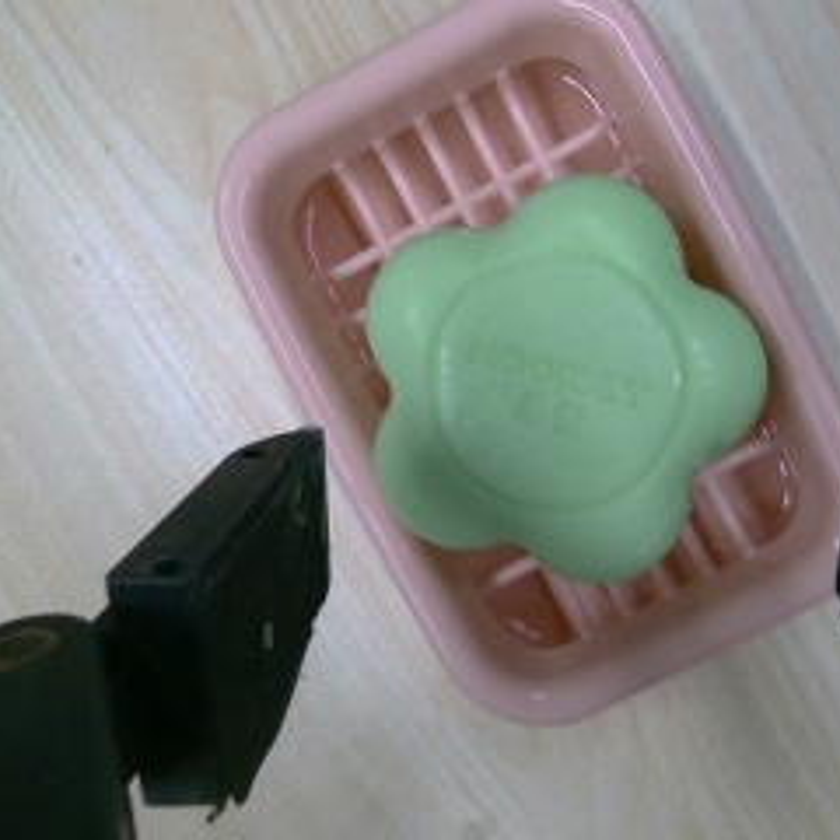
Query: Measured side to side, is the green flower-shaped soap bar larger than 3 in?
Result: no
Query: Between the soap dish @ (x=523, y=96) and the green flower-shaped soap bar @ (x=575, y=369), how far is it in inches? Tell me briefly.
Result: They're about 2.8 in apart.
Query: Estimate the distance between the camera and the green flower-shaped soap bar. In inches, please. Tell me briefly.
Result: It's roughly 4.5 in from the lens.
